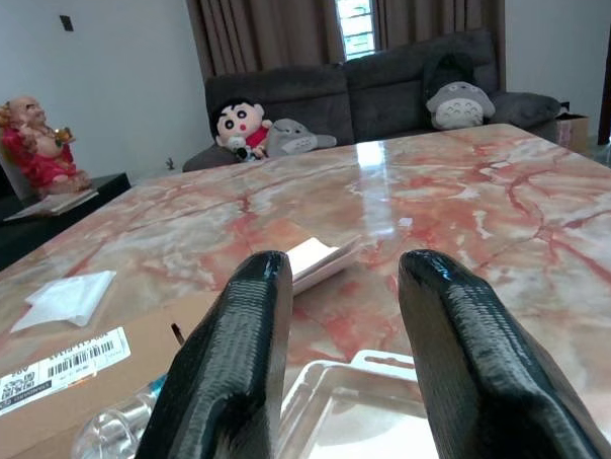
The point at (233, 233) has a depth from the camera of 0.576 m.
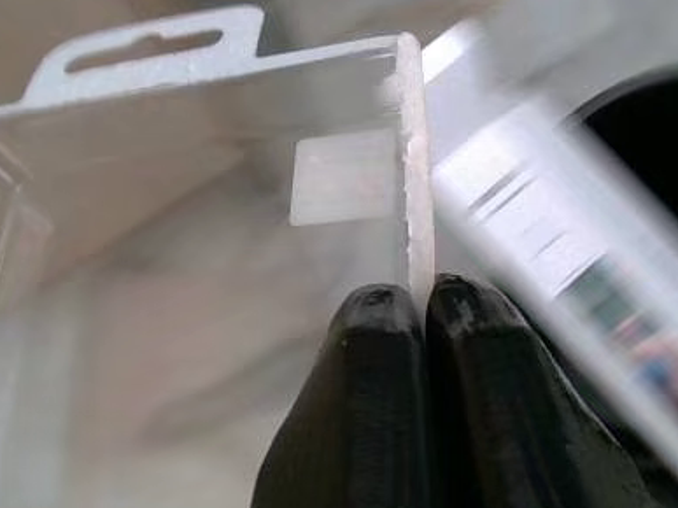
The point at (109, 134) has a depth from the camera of 0.148 m.
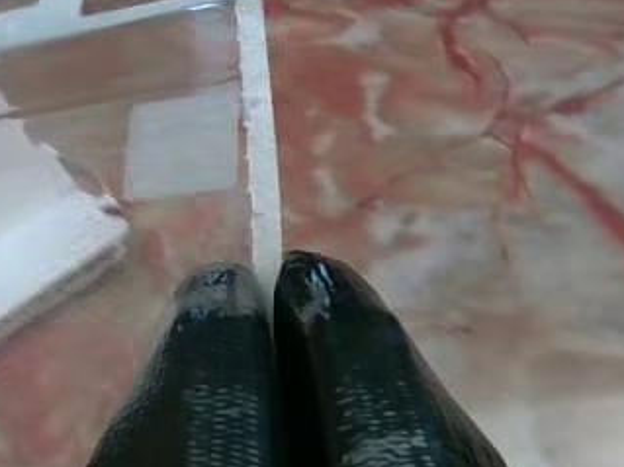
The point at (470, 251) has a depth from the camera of 0.301 m.
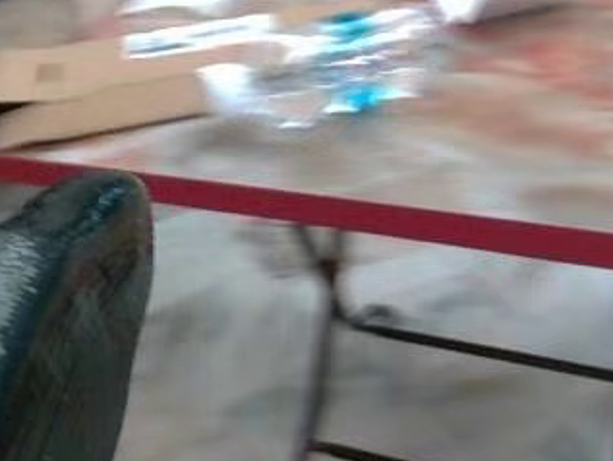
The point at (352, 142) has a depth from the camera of 0.422 m.
